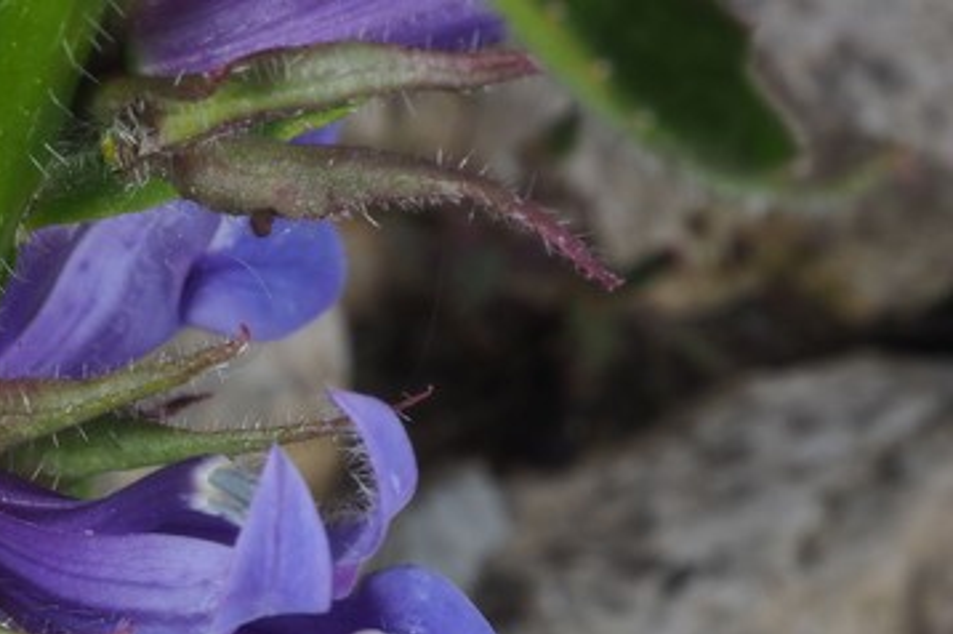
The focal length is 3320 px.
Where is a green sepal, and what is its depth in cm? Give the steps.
Position in the image: (355, 190)
Edge pixels: (153, 158), (621, 281)
Span in the image = sqrt((621 - 153)^2 + (281 - 158)^2) = 484 px
Real span ≈ 1.5 cm
Distance = focal length * real span / span in the image = 3320 * 1.5 / 484 = 10.3 cm
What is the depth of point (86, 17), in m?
0.109
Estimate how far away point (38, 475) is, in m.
0.119
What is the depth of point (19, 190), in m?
0.113
